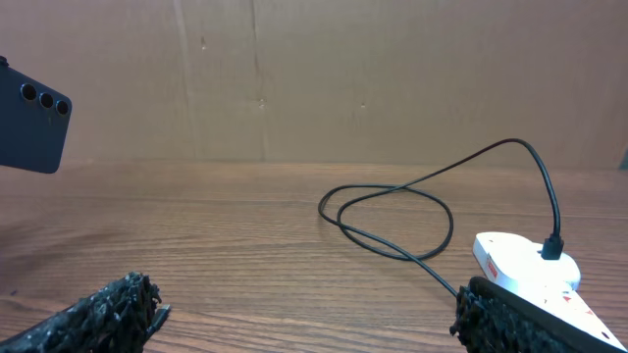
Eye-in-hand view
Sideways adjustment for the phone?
Close to 233mm left.
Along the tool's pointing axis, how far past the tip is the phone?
Around 191mm forward.
